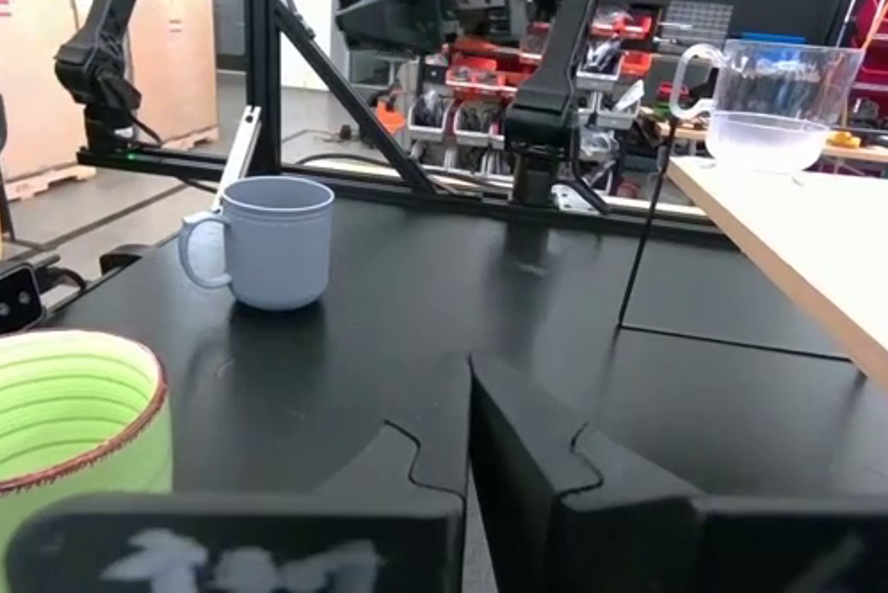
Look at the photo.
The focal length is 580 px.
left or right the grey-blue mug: Left
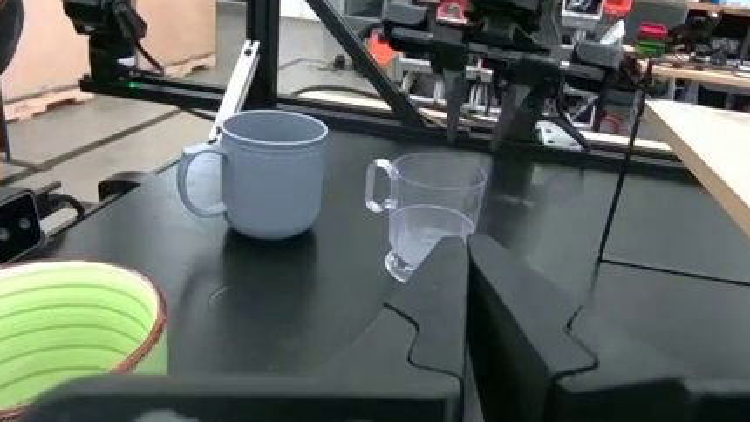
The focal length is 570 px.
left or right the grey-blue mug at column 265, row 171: Left
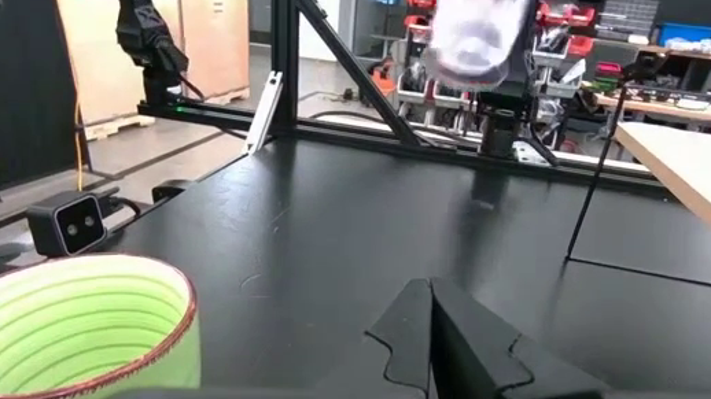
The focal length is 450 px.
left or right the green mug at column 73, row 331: Left
